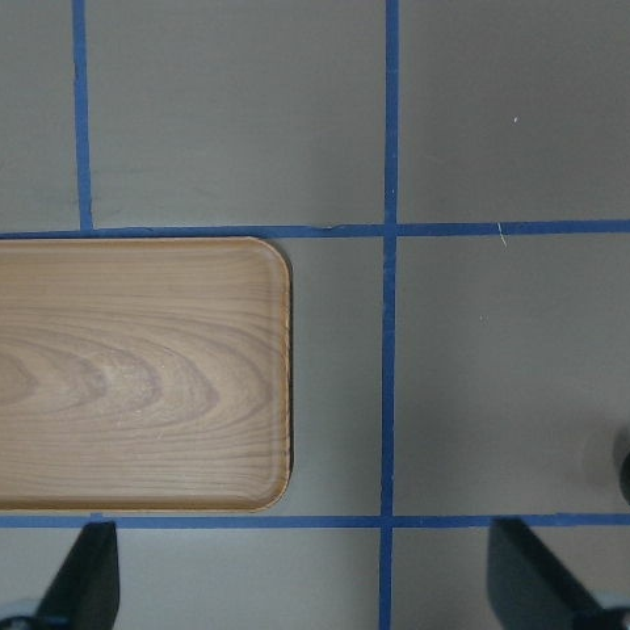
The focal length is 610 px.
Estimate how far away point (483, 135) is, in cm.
47.7
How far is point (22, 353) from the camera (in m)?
0.50
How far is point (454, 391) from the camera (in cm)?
49.7
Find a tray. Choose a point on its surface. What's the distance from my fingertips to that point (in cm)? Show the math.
Where the fingertips would meet: pixel (298, 535), depth ≈ 16.0 cm
Tray: pixel (92, 374), depth ≈ 50.1 cm
Ahead = object depth - fingertip depth = 50.1 - 16.0 = 34.1 cm
Right of the fingertips ≈ -14.5 cm
Down from the fingertips ≈ -0.8 cm
Straight-line distance = √(ahead² + right² + down²) = √(34.1² + (-14.5)² + (-0.8)²) = 37.1 cm
